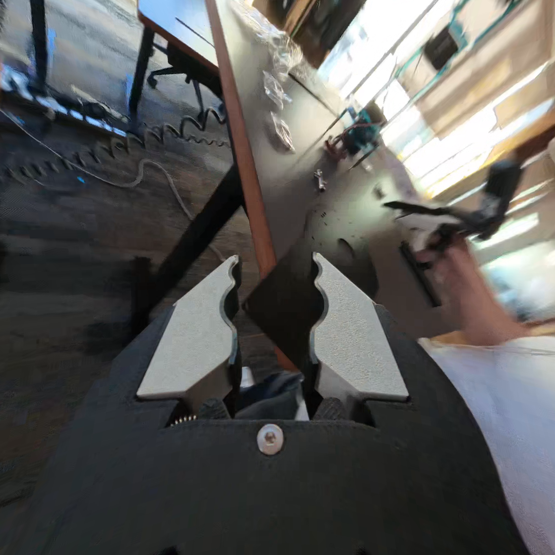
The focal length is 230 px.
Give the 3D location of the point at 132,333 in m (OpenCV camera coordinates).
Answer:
(-0.639, 0.248, 1.028)

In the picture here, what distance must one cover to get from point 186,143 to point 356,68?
3314 millimetres

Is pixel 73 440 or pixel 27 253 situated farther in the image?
pixel 27 253

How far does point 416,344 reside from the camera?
77 millimetres

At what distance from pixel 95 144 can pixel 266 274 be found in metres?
1.61

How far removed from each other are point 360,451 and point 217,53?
54.4cm

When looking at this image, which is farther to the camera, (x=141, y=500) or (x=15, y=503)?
(x=15, y=503)

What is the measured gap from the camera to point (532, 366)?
290 mm

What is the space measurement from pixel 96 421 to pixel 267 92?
47.2 cm

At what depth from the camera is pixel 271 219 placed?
0.849 feet

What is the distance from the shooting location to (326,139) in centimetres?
49.1

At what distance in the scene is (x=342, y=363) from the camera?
0.231ft

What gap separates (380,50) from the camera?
10.843ft

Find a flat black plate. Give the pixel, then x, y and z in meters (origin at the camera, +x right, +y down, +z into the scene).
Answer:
(279, 300), at (0.002, 0.022, 0.218)

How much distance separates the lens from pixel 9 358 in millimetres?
784

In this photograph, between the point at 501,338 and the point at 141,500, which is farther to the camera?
the point at 501,338

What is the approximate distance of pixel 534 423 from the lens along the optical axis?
0.788 ft

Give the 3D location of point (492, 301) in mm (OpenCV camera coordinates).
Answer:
(349, 39, 379)
